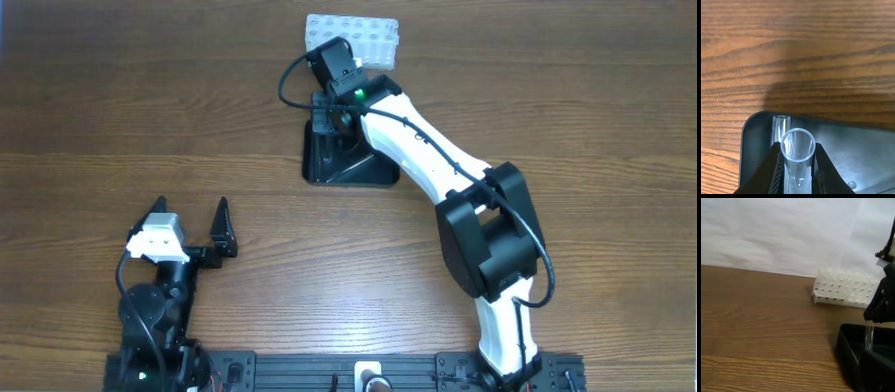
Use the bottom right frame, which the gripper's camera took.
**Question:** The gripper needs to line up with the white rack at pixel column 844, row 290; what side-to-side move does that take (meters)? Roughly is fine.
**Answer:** right: 0.17 m

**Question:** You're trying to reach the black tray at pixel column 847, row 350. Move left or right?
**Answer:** right

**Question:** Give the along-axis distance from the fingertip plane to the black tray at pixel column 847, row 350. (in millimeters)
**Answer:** 167 mm

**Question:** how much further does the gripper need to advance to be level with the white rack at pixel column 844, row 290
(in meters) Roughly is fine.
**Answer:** 0.38 m

